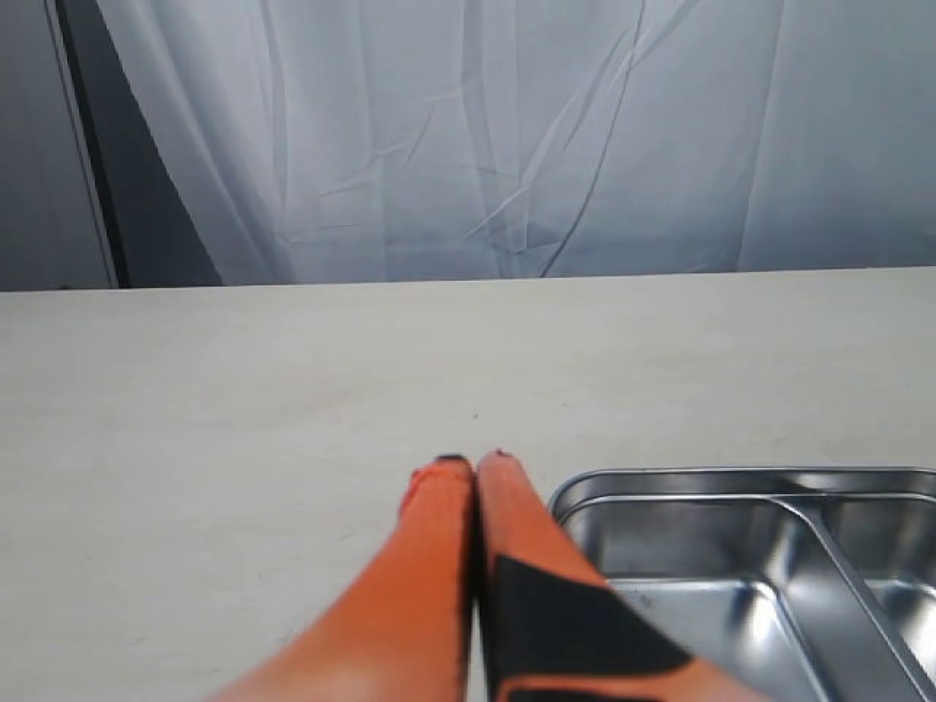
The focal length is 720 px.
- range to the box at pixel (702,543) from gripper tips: 27.5 centimetres
